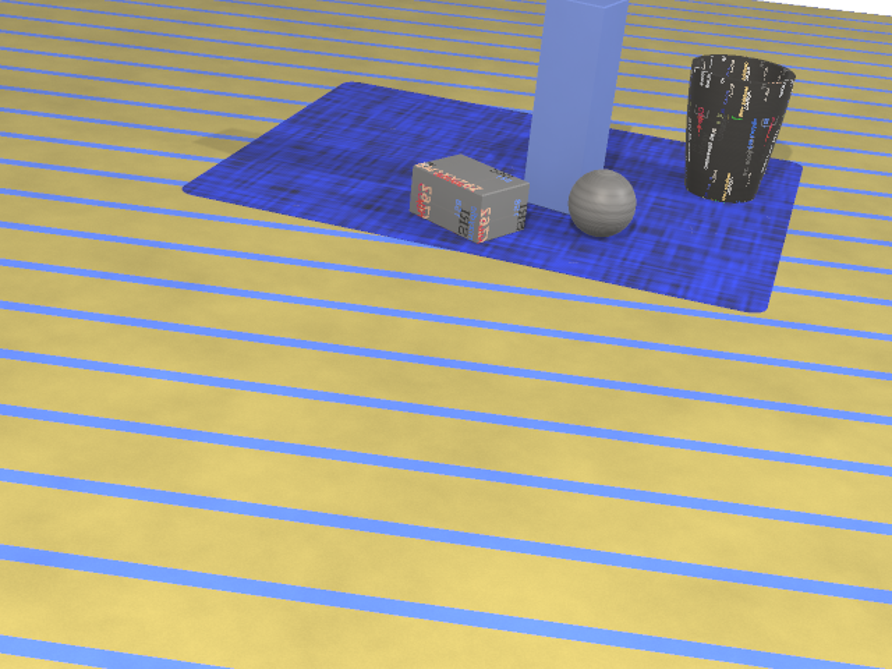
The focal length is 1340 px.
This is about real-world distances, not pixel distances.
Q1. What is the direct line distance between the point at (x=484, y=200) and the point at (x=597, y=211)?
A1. 72 millimeters

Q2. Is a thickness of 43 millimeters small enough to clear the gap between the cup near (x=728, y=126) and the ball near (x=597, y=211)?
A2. yep

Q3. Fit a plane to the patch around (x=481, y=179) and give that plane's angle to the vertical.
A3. 90°

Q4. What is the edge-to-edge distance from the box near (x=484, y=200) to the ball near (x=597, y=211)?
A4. 26 millimeters

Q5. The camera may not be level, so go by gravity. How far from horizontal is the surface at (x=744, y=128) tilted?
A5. 84°

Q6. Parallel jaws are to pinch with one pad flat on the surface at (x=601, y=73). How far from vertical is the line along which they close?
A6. 89°

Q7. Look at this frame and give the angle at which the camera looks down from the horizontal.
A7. 27°

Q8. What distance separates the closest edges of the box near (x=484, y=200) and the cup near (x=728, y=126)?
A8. 151 millimeters

